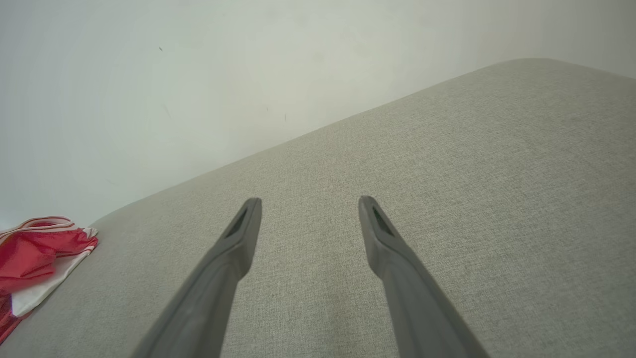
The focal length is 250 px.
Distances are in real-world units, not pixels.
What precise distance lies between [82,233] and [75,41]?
45.5cm

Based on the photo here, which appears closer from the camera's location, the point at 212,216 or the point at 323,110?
the point at 212,216

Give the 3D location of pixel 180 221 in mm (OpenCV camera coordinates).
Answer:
(-203, 35, 352)

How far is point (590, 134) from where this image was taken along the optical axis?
0.672ft

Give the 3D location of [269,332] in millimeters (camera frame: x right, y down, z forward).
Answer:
(-39, 105, 186)

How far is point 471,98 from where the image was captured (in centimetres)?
32.3

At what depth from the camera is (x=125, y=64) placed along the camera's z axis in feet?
1.777

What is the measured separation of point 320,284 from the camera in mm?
197

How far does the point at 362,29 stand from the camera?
1.633 feet

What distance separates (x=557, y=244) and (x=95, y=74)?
0.868 meters

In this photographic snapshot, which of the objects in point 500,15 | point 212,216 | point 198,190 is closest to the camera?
point 212,216

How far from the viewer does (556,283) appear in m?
0.141

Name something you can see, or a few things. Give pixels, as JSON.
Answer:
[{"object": "garment", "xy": [39, 248]}]

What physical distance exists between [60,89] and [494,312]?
0.942m

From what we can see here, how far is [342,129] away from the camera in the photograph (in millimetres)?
401

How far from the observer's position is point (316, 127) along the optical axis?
624 millimetres

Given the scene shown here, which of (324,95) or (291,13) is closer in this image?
(291,13)

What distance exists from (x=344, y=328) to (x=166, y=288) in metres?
0.203
